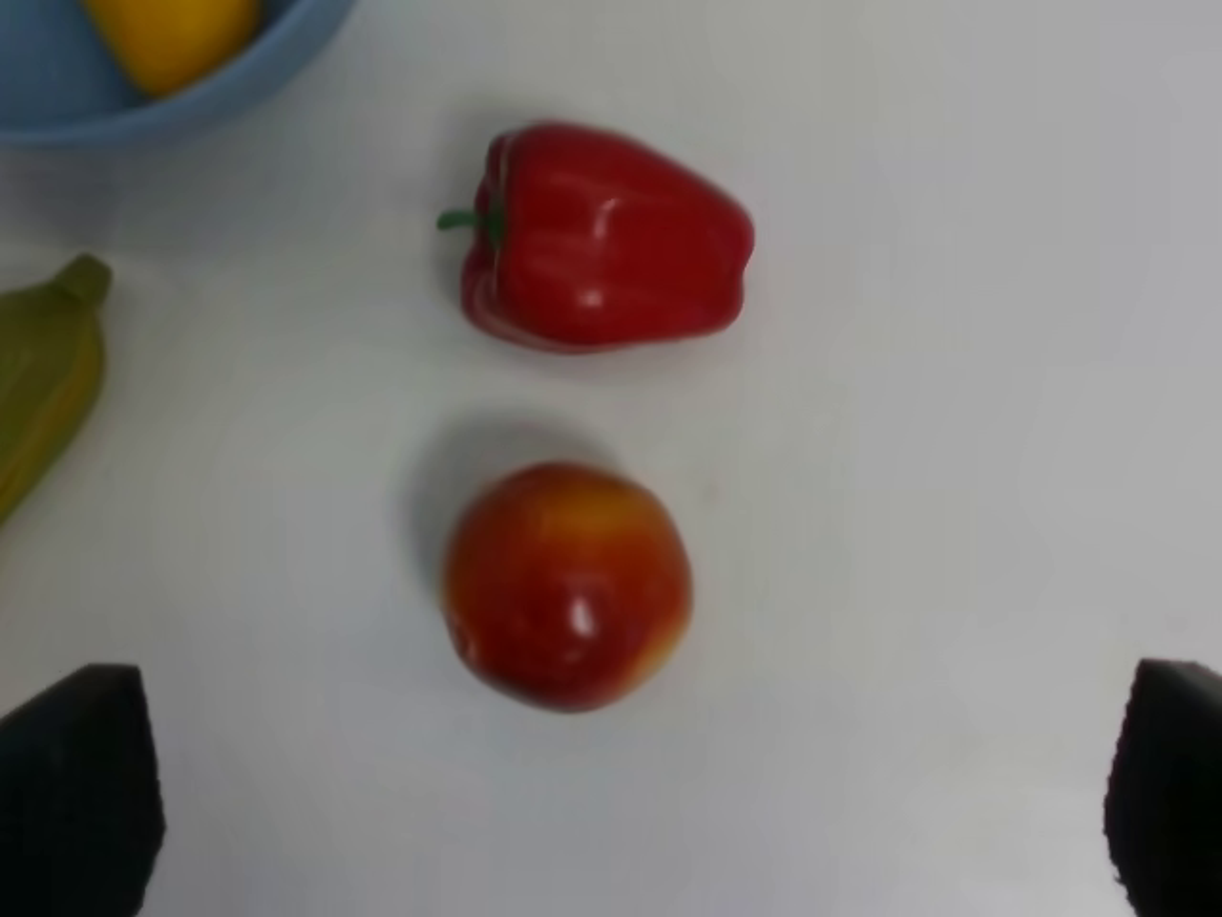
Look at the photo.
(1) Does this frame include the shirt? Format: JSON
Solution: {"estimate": false}
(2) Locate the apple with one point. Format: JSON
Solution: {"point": [568, 585]}
